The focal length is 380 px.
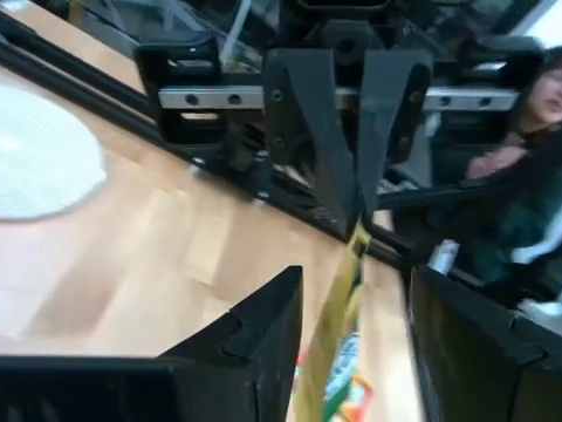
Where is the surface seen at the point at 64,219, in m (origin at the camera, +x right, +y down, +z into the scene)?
(-0.227, 0.009, 0.418)

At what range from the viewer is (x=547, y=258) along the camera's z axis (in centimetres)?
69.2

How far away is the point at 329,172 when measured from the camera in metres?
0.143

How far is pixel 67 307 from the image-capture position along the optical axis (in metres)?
0.363

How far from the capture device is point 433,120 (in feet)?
0.673

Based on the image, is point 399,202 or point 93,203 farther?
point 399,202

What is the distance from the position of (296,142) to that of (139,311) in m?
0.293

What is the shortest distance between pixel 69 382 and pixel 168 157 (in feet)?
1.805

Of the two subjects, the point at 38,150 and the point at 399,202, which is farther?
the point at 399,202

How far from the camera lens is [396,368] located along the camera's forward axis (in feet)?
1.717

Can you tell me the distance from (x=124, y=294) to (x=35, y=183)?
0.500 ft

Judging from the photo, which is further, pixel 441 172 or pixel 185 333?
pixel 441 172

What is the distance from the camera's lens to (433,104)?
0.605ft

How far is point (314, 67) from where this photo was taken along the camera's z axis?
15.8cm

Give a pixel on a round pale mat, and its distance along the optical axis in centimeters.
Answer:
(4,152), 42.3 centimeters

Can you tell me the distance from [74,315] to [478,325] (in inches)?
14.87

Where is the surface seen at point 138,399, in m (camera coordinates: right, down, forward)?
(-0.014, 0.018, 0.037)

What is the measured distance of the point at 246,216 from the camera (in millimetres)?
568
